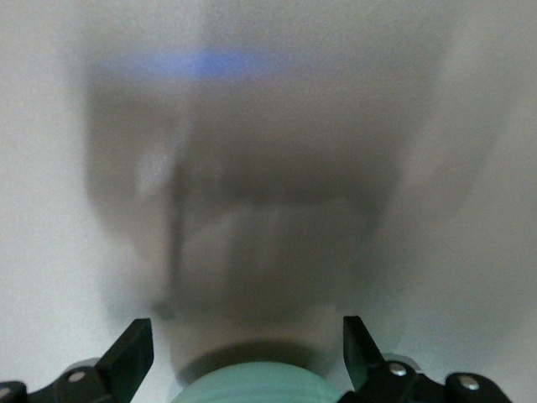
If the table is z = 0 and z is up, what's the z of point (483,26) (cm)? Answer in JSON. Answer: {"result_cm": 0.0}
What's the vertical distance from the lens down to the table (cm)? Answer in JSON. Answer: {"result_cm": 11.8}
